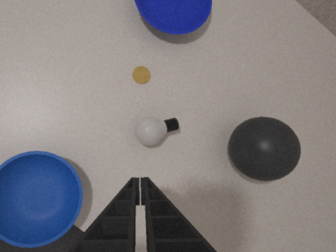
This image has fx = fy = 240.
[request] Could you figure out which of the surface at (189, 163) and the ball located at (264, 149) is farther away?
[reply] the surface at (189, 163)
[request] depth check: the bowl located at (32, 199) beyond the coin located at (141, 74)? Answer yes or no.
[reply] no
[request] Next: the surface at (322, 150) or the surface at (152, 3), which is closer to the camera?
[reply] the surface at (152, 3)
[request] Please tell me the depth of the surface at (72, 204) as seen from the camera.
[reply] 218 millimeters
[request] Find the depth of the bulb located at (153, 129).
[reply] 232 millimeters
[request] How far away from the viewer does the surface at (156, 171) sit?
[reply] 260 millimeters
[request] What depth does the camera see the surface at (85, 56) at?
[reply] 247 millimeters
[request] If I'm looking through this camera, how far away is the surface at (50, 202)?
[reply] 220 millimeters
